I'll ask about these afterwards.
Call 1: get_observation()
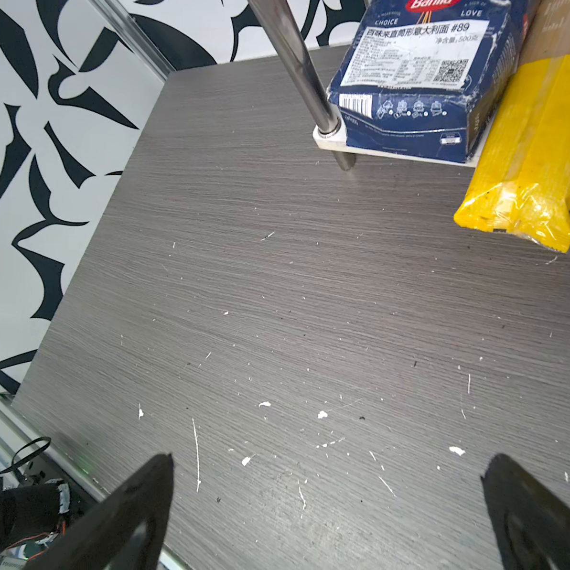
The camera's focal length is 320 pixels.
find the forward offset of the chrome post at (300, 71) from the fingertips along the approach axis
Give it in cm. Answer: 31.5cm
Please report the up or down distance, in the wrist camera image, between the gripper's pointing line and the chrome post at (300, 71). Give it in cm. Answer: 12.3cm up
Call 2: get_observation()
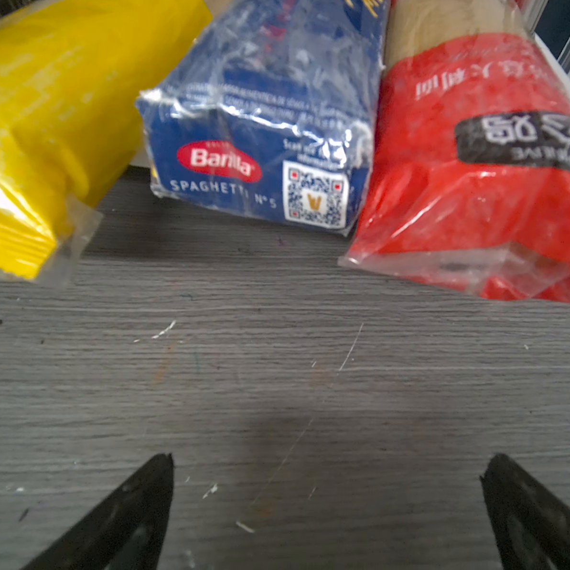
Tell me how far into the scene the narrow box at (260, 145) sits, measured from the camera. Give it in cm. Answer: 9.0cm
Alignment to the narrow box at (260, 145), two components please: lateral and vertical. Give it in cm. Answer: 1.9cm to the left, 8.0cm up
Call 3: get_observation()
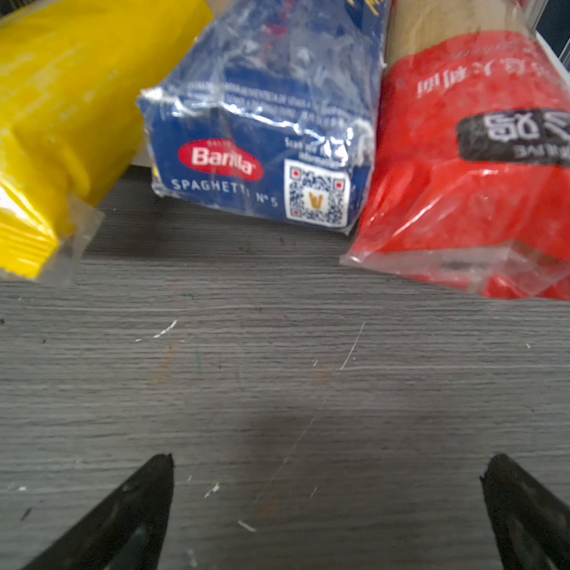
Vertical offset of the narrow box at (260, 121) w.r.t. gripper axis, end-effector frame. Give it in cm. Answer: 8.6cm up
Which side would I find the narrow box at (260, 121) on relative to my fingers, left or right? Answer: Left
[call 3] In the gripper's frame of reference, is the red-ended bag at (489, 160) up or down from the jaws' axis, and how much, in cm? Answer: 7.8cm up
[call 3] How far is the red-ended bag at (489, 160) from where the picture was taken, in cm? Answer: 7.9cm
